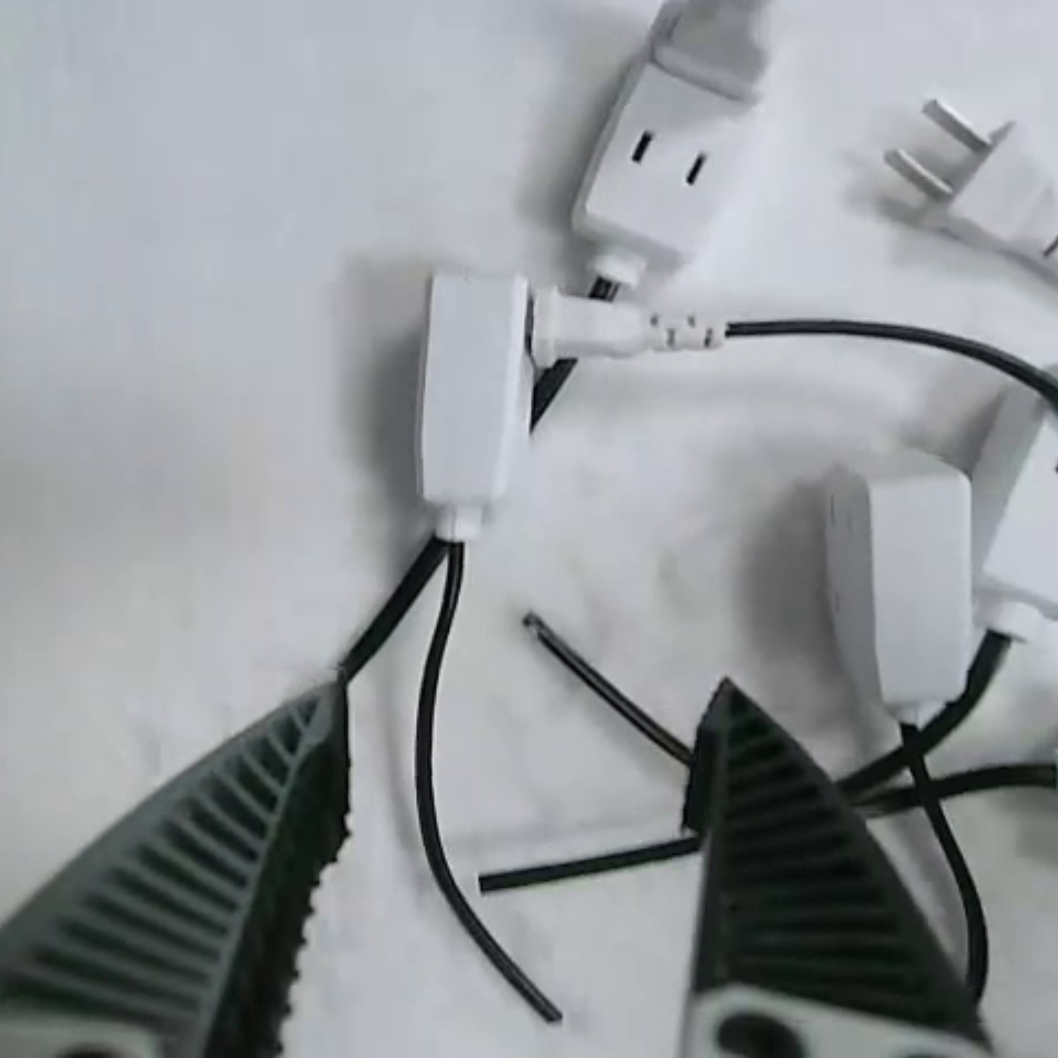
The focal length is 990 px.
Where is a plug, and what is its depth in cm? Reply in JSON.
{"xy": [900, 508], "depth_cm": 19.0}
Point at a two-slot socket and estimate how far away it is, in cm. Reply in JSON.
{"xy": [644, 142], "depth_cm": 20.1}
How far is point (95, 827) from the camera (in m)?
0.24
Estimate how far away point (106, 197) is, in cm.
23.1
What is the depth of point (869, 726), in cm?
22.5
